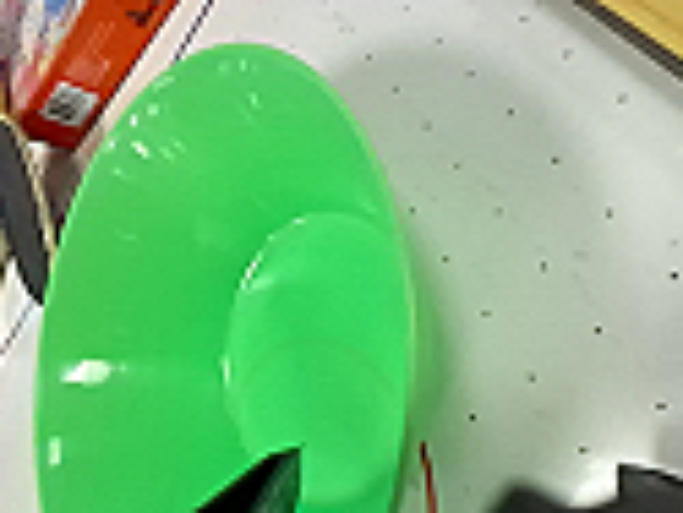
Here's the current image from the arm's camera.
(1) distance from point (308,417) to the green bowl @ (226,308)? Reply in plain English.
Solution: Measured in 3D, the distance from point (308,417) to the green bowl @ (226,308) is 7.0 centimetres.
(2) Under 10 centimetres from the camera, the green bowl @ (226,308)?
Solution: no
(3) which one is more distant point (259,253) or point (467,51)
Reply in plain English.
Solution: Between point (259,253) and point (467,51), the object deeper in the scene is point (259,253).
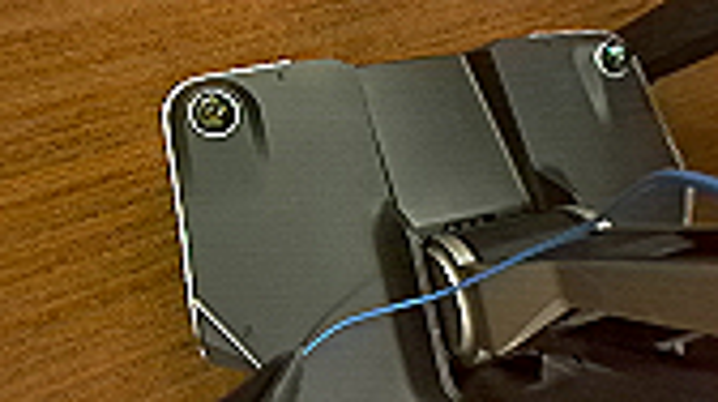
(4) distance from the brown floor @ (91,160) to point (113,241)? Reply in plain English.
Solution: Measured in 3D, the distance from the brown floor @ (91,160) to point (113,241) is 14.6 centimetres.
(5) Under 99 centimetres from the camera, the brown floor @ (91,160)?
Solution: yes
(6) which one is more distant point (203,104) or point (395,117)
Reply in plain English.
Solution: Between point (203,104) and point (395,117), the object deeper in the scene is point (395,117).
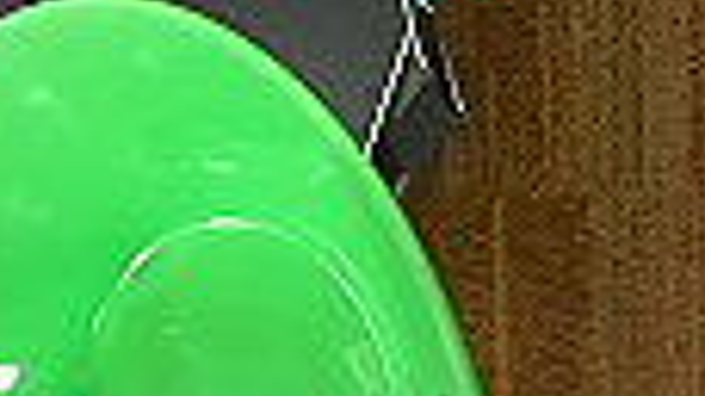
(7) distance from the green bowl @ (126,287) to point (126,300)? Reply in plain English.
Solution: Measured in 3D, the distance from the green bowl @ (126,287) to point (126,300) is 0.4 centimetres.
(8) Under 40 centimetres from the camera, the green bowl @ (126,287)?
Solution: yes
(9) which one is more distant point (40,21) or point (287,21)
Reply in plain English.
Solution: Between point (40,21) and point (287,21), the object deeper in the scene is point (287,21).
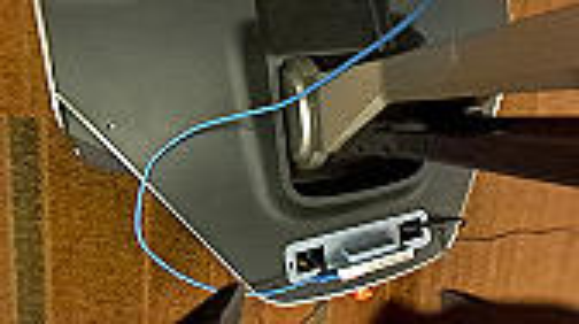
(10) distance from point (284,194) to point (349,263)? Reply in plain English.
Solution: Measured in 3D, the distance from point (284,194) to point (349,263) is 12.4 centimetres.
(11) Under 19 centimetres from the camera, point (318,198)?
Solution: no
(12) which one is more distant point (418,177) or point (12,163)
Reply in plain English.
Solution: Between point (418,177) and point (12,163), the object deeper in the scene is point (12,163).
